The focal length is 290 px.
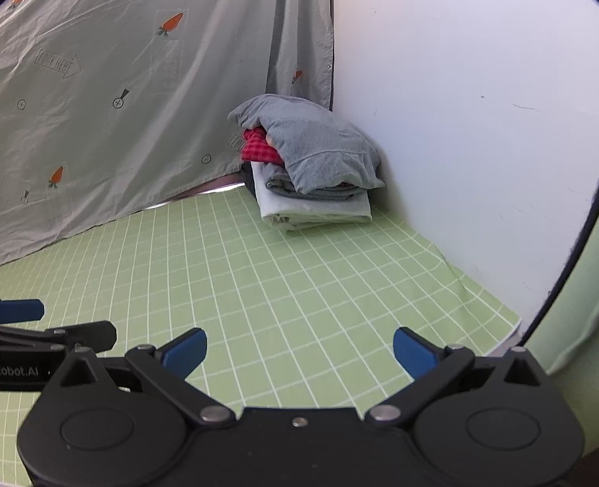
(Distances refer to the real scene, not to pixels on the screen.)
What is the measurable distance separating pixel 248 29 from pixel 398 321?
0.70m

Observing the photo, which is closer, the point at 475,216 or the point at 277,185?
the point at 475,216

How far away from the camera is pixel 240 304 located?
0.42m

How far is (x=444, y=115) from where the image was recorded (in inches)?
16.91

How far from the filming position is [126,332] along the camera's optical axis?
0.37 metres

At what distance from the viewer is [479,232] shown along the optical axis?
0.42 meters

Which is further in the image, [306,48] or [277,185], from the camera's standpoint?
[306,48]

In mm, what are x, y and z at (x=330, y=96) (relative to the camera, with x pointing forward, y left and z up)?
(715, -81, 399)

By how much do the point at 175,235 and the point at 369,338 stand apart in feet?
1.48

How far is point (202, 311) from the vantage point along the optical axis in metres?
0.41

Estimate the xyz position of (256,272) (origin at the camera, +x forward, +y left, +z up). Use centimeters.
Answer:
(47.7, 7.1, -4.7)

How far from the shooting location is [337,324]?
38.0 cm

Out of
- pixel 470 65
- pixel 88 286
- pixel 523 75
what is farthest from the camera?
pixel 88 286

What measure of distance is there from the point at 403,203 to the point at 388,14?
42.1 cm

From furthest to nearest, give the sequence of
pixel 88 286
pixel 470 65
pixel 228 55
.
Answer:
pixel 228 55 > pixel 88 286 > pixel 470 65

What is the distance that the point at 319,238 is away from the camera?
550 mm

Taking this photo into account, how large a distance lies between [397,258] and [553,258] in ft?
0.88

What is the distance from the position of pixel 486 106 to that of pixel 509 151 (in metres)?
0.08

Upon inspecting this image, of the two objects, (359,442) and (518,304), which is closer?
(359,442)

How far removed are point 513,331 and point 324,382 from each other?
0.966 feet

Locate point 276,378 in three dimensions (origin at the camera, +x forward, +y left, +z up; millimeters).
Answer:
(317, 27, -157)

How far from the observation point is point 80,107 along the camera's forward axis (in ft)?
1.68

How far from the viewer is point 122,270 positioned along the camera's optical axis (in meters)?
0.50
